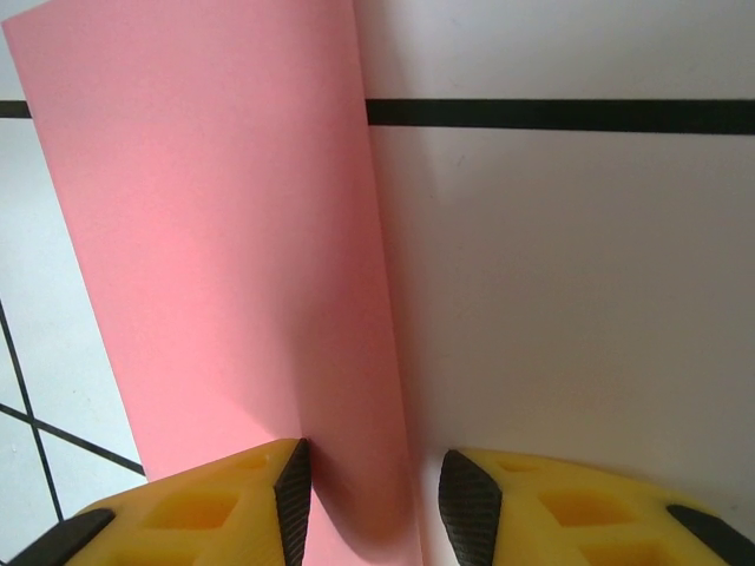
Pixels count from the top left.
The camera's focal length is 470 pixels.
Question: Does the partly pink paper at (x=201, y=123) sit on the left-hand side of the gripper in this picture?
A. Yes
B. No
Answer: A

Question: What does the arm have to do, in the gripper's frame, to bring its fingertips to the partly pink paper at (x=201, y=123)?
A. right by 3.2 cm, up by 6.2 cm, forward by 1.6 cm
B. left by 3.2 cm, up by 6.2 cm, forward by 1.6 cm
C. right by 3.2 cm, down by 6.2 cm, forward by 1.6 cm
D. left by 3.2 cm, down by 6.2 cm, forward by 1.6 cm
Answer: B

